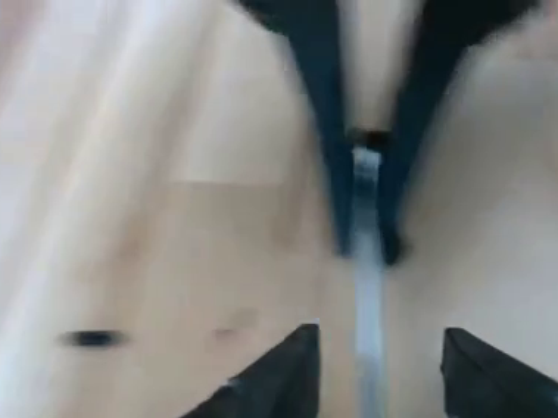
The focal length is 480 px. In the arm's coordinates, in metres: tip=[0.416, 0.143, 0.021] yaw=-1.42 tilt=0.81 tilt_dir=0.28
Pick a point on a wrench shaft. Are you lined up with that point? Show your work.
Wrench shaft: at (367, 318)
Where the gripper would land if it went straight down: (385, 373)
Gap right in the image: about -0.005 m
Gap up in the image: about 0.016 m
Image right, in the arm's axes = (cos(yaw), sin(yaw)) = (cos(-1.42), sin(-1.42)) = (0.150, -0.989)
Image up, in the arm's axes = (-sin(yaw), cos(yaw)) = (0.989, 0.150)
Move = gap right * image right + gap up * image up = -0.005 * (0.150, -0.989) + 0.016 * (0.989, 0.150) = (0.015, 0.007) m
Goal = tip + move = (0.416, 0.143) + (0.015, 0.007) = (0.431, 0.150) m
Length of the move = sqrt(0.015^2 + 0.007^2) = 0.017 m
Lined up (within 0.02 m)? 0.017 < 0.02, so yes
